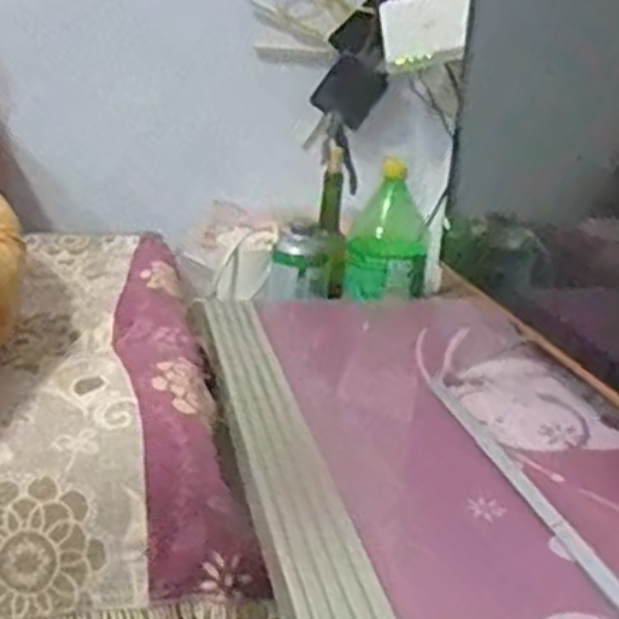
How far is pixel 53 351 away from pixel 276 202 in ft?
2.424

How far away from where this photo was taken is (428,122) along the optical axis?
153.7 centimetres

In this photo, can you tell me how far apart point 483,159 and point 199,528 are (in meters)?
0.733

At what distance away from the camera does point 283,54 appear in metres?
1.509

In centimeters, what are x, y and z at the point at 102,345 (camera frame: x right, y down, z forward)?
(-23.0, 4.0, 96.2)

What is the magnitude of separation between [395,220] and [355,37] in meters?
0.467

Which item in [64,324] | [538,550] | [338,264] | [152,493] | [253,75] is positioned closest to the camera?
[538,550]

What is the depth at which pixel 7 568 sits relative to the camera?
69.8 centimetres

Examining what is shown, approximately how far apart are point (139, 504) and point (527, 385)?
0.382 m

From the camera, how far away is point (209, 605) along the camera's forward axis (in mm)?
747

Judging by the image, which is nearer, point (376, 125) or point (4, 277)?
point (4, 277)

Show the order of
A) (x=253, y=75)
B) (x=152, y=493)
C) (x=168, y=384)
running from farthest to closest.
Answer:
(x=253, y=75), (x=168, y=384), (x=152, y=493)

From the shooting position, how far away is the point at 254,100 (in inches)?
60.73

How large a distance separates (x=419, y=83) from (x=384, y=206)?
0.404 m

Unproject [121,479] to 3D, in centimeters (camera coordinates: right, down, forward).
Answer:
(-15.9, 14.5, 73.0)

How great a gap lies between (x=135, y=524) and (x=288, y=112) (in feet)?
3.234

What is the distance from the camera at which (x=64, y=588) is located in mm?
714

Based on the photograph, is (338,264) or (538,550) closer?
(538,550)

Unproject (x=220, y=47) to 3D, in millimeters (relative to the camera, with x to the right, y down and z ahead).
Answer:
(-152, -438, 1505)

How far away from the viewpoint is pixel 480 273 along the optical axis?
126.2 cm

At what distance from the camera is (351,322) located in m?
1.188

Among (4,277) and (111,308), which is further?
(111,308)

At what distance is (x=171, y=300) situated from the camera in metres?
1.106
